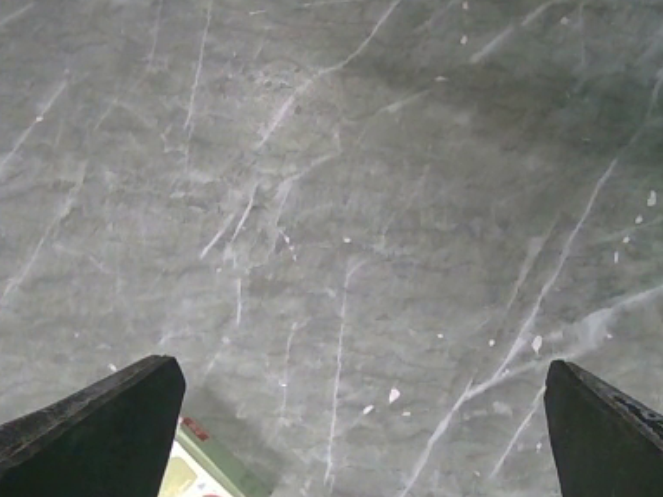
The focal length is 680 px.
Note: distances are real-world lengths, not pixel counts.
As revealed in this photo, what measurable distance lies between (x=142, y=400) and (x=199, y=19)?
234 mm

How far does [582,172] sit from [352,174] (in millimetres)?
103

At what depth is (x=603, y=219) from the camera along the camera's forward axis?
295 mm

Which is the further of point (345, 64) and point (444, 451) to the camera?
point (345, 64)

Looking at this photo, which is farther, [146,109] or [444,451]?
[146,109]

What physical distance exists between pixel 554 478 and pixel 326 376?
0.110 meters

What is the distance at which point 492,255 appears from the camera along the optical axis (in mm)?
298

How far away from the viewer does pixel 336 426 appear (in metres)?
0.297

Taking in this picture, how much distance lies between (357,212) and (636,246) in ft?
0.412

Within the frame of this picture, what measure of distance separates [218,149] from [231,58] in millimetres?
43

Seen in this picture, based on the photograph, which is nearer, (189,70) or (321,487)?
(321,487)

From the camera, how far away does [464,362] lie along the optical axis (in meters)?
0.295

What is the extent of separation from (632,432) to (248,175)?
0.233m

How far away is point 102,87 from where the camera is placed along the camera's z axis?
324 millimetres

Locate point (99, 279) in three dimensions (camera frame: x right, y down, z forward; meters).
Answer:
(-0.104, 0.014, 0.315)

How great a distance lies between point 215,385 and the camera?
11.99 inches

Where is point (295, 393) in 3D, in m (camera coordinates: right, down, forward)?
(-0.016, 0.065, 0.301)

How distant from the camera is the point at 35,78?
1.075ft

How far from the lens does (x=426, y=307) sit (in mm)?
299

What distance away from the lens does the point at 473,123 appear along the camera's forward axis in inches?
12.03

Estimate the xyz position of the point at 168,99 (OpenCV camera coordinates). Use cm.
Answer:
(-7.3, -6.7, 32.0)
